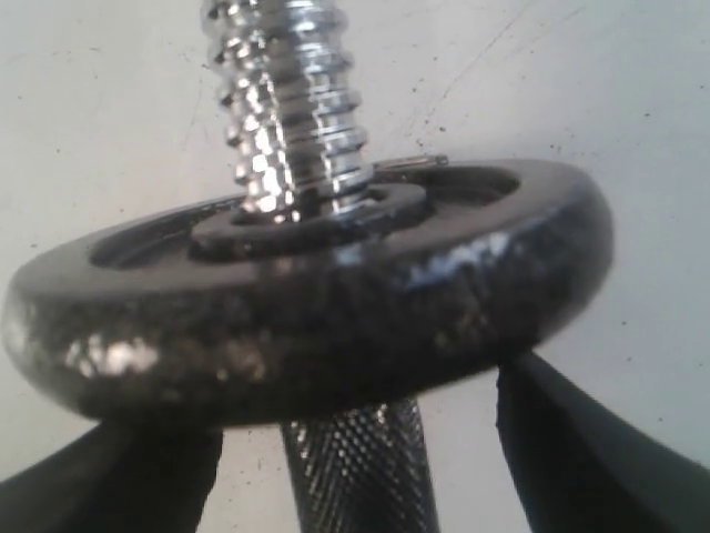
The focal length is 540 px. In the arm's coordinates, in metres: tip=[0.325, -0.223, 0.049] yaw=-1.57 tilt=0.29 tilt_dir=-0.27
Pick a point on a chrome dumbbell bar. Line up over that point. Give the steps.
Chrome dumbbell bar: at (355, 465)
Where the gripper would land: (360, 387)
Error right in the picture ≈ -0.004 m
Error up in the picture ≈ -0.002 m
Picture right, in the arm's axes = (cos(yaw), sin(yaw)) = (cos(-1.57), sin(-1.57)) = (0.001, -1.000)
Picture up, in the arm's axes = (-sin(yaw), cos(yaw)) = (1.000, 0.001)
Move = error right × picture right + error up × picture up = -0.004 × (0.001, -1.000) + (-0.002) × (1.000, 0.001) = (-0.002, 0.004) m
New position = tip + move = (0.325, -0.223) + (-0.002, 0.004) = (0.323, -0.219) m
Length of the move = √((-0.002)² + 0.004²) = 0.004 m
Lined up before moving (within 0.02 m)? 0.004 < 0.02, so yes
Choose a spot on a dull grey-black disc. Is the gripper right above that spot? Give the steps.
Dull grey-black disc: at (310, 321)
Where the gripper would land: (360, 387)
Error right in the picture ≈ -0.011 m
Error up in the picture ≈ 0.031 m
Picture right, in the arm's axes = (cos(yaw), sin(yaw)) = (cos(-1.57), sin(-1.57)) = (0.001, -1.000)
Picture up, in the arm's axes = (-sin(yaw), cos(yaw)) = (1.000, 0.001)
Move = error right × picture right + error up × picture up = -0.011 × (0.001, -1.000) + 0.031 × (1.000, 0.001) = (0.031, 0.011) m
New position = tip + move = (0.325, -0.223) + (0.031, 0.011) = (0.356, -0.212) m
Length of the move = √(0.031² + 0.011²) = 0.033 m
Lined up (within 0.02 m)? 0.033 ≥ 0.02, so no
